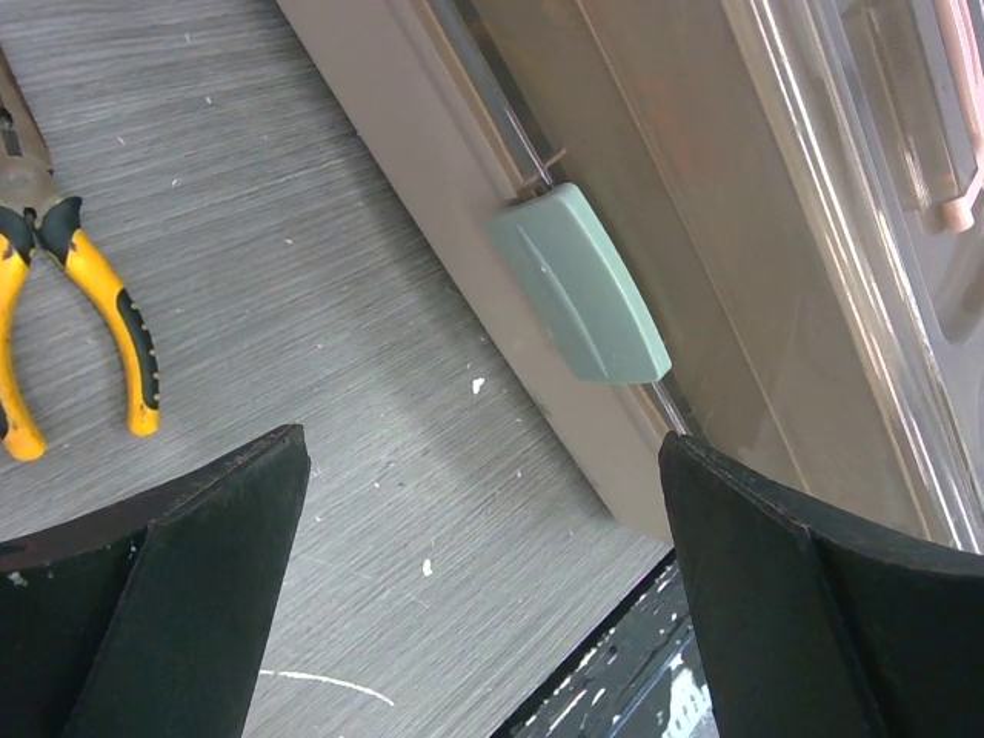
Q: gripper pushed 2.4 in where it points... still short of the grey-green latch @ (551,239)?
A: Yes
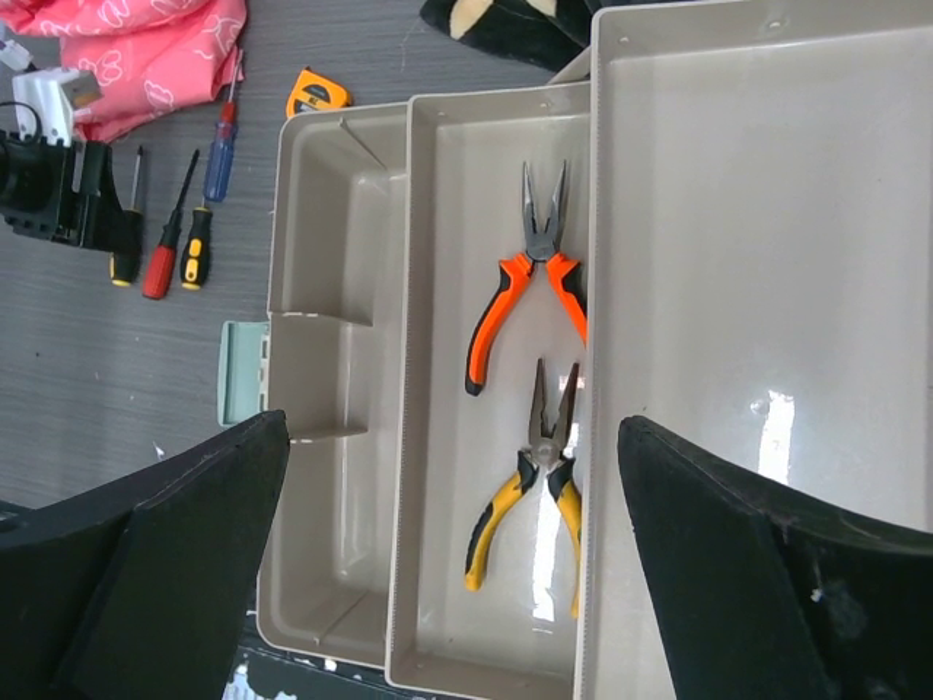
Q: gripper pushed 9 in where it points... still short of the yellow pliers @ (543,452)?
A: No
